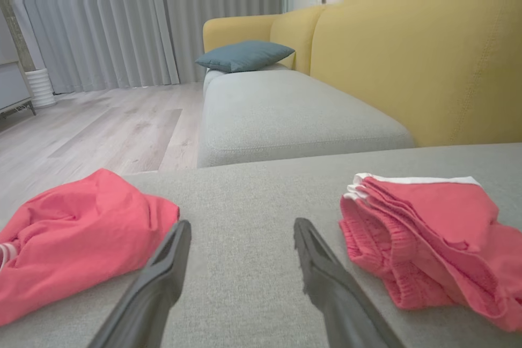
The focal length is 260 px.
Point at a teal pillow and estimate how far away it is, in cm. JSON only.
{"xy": [249, 55], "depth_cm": 157.1}
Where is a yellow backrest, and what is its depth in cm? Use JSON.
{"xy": [466, 66], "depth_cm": 55.0}
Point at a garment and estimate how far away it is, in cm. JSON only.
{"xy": [84, 234], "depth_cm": 24.0}
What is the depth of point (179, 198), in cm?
37.7
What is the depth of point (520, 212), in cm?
29.3
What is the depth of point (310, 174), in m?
0.409
